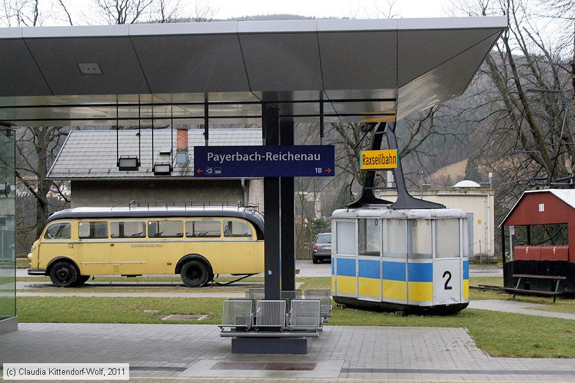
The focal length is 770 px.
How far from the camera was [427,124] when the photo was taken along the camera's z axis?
54031 millimetres

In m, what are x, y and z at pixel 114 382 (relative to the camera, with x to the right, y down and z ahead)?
(-2.18, 2.42, 9.68)

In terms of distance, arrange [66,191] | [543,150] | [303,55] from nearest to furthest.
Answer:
1. [303,55]
2. [543,150]
3. [66,191]

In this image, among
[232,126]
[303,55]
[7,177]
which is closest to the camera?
[303,55]

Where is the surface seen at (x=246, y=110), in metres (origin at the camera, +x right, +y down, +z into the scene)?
(-0.70, -1.37, 12.99)

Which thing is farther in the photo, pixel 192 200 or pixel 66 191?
pixel 66 191

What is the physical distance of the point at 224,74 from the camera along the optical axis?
36.5ft

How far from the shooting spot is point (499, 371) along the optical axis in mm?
10125

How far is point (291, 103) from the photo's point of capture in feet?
40.2

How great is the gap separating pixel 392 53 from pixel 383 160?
5.78 m

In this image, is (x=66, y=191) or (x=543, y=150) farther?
(x=66, y=191)

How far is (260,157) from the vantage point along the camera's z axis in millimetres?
11742

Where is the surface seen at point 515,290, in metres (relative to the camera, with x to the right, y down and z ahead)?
(6.40, 2.79, 21.55)

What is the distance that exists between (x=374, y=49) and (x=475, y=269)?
26760 millimetres

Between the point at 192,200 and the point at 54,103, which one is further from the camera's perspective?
the point at 192,200

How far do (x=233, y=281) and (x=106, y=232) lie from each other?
487 cm

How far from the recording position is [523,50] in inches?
1417

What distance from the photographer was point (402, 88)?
37.2ft

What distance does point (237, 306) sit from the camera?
12.1m

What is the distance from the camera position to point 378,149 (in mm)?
18312

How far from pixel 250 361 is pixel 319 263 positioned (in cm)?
2916

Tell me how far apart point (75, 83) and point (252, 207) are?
16.5 m

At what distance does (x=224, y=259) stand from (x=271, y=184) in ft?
49.0
